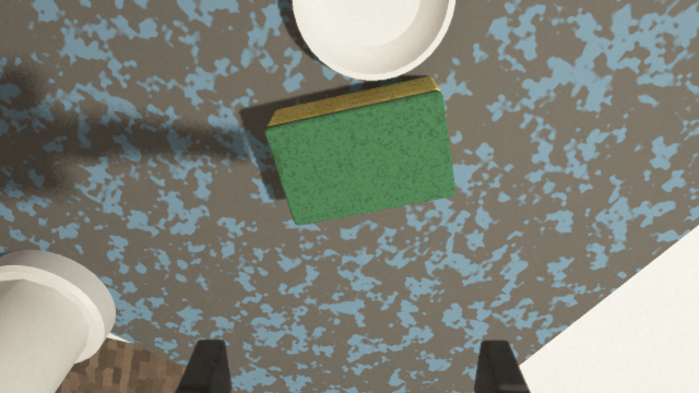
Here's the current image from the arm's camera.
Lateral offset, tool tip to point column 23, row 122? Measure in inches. Left by 7.4 inches
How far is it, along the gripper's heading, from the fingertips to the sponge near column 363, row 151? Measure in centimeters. 12.9 centimeters
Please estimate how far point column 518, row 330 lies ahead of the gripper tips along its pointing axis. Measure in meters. 0.171 meters
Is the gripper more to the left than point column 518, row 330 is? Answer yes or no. Yes
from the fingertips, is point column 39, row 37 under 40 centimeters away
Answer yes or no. Yes
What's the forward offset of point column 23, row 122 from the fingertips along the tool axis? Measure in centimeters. 16.4 centimeters
